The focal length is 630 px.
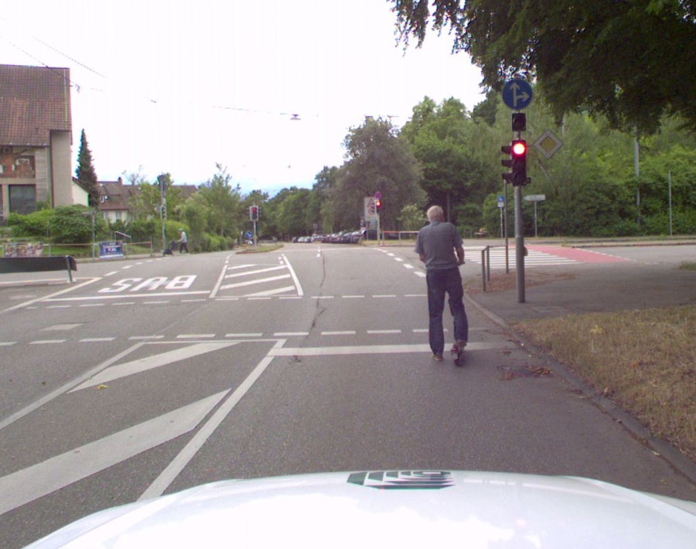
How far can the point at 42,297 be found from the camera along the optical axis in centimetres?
1645

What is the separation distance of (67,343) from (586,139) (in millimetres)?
37446

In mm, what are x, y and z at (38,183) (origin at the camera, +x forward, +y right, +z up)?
(43925, -20654, 6148)

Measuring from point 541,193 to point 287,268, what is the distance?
2601cm

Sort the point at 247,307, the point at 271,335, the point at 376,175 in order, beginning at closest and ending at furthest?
the point at 271,335 < the point at 247,307 < the point at 376,175

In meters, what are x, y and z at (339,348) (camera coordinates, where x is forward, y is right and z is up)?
(8.28, -0.09, -0.93)

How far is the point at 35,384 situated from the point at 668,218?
42490 mm

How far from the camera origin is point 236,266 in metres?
24.4

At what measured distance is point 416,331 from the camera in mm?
9517

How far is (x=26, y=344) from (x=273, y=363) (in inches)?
167

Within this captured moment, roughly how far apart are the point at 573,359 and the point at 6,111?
48861 millimetres

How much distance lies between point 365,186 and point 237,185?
16.0 meters

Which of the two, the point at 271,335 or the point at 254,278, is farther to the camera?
the point at 254,278

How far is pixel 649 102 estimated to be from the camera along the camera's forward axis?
54.0ft

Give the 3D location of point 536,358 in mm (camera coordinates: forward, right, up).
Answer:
(7334, 2218, -963)

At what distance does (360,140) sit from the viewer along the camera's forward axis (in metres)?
52.1

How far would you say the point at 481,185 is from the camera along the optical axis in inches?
2396

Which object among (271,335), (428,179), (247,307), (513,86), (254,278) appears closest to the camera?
(271,335)

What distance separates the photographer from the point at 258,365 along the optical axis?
736 cm

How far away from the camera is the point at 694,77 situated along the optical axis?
15.2 metres

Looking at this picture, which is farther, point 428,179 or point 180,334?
point 428,179

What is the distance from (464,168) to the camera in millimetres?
60909

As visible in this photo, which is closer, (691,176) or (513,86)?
(513,86)
